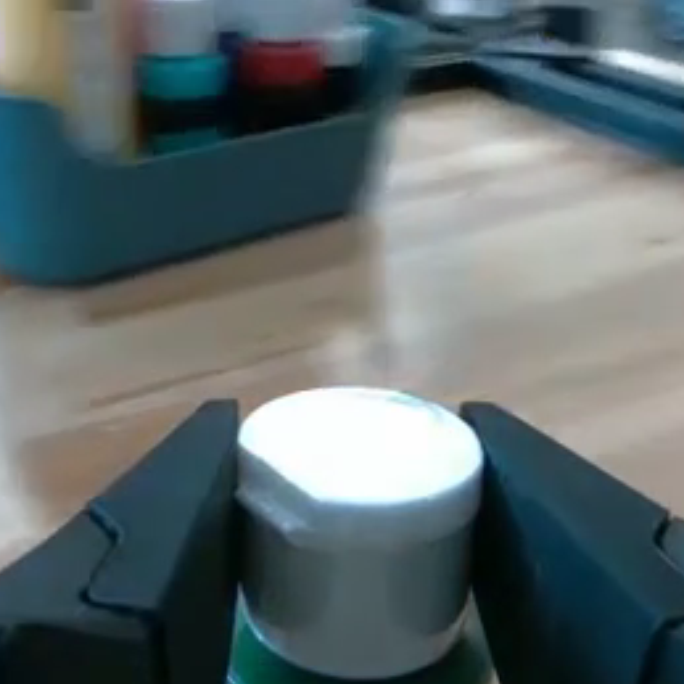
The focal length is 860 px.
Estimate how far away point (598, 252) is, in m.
0.364
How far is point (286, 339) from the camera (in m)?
0.299
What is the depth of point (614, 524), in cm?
7.2
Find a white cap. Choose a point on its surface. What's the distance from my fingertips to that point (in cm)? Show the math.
Where the fingertips would meet: at (343, 452), depth ≈ 11.0 cm
White cap: at (180, 6), depth ≈ 32.0 cm
Ahead = object depth - fingertip depth = 32.0 - 11.0 = 21.0 cm
Right of the fingertips ≈ -4.1 cm
Down from the fingertips ≈ -13.0 cm
Straight-line distance = √(ahead² + right² + down²) = √(21.0² + (-4.1)² + (-13.0)²) = 25.0 cm
